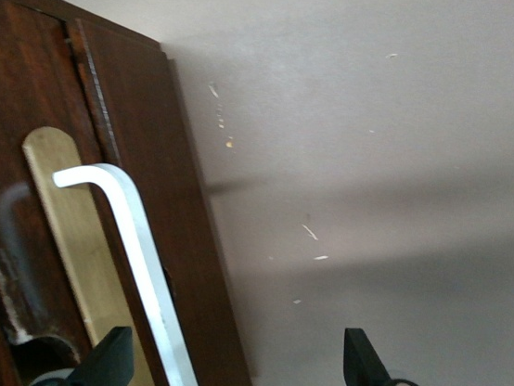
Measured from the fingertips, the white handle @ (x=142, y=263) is 55 mm away.
